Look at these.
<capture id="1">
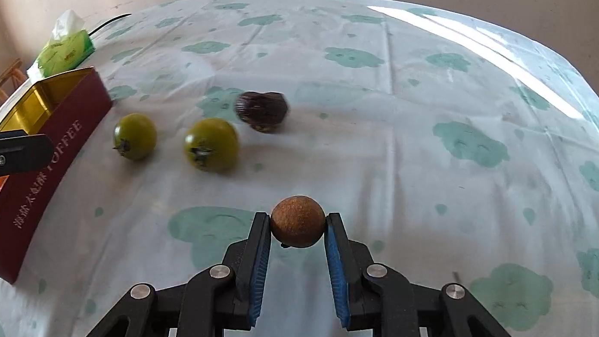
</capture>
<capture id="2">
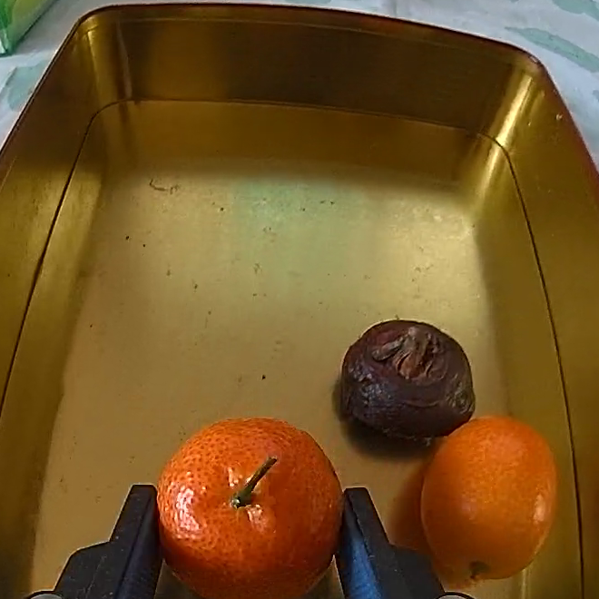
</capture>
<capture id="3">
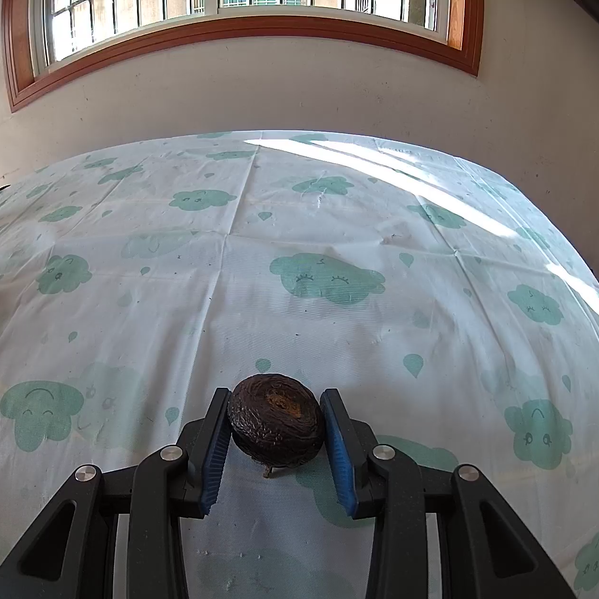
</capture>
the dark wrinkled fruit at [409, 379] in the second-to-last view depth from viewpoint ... 14.0 cm
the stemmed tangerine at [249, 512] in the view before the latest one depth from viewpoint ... 10.2 cm
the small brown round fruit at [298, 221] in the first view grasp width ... 2.3 cm
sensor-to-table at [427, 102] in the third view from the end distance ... 21.3 cm
